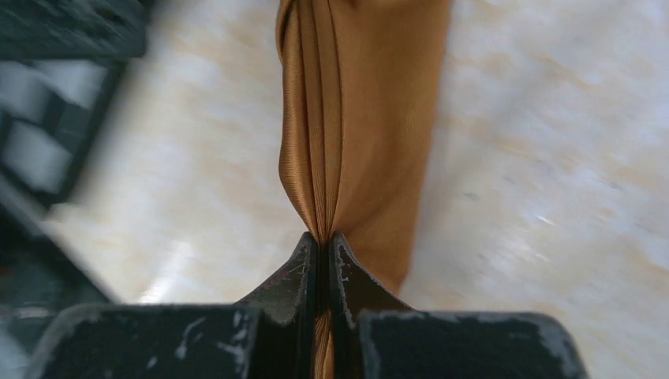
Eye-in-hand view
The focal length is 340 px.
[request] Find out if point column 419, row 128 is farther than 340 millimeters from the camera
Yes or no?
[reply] No.
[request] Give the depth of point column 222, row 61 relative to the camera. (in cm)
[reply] I'd say 20.6 centimeters.
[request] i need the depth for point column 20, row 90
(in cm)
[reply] Roughly 22.8 centimeters from the viewpoint.
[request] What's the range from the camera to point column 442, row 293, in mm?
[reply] That's 189 millimeters.
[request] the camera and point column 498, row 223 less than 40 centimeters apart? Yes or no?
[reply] Yes.
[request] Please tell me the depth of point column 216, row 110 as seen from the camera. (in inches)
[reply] 8.4 inches from the camera.
